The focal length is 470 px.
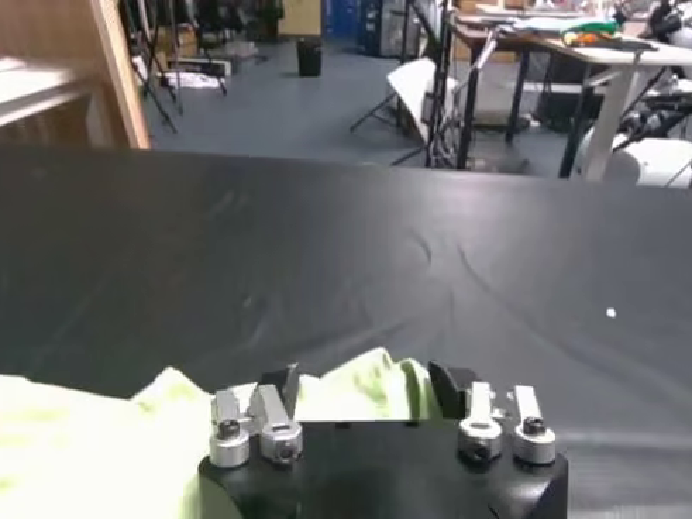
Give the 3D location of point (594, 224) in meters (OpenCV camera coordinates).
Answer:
(0.221, -0.031, 0.413)

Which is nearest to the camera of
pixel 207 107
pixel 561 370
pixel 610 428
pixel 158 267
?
pixel 610 428

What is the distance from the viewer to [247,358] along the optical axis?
270mm

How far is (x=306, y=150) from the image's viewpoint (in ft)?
9.72

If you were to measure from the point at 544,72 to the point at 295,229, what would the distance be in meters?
3.78

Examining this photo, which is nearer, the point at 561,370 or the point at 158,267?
the point at 561,370

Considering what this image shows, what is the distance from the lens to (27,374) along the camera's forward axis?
0.841 feet

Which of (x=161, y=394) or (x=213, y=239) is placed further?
(x=213, y=239)

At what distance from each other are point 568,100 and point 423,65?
3.866 ft

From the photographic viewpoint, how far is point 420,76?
314.1cm

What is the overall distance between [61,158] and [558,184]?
55.3 centimetres

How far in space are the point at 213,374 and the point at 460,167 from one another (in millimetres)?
2079

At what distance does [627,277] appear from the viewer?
0.35 m

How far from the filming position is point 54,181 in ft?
1.56

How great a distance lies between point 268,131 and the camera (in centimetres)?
326.8

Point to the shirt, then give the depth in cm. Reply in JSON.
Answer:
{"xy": [19, 437], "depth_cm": 20.5}

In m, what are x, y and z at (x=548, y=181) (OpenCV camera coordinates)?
(0.215, -0.083, 0.492)

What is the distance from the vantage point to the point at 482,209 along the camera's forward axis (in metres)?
0.44
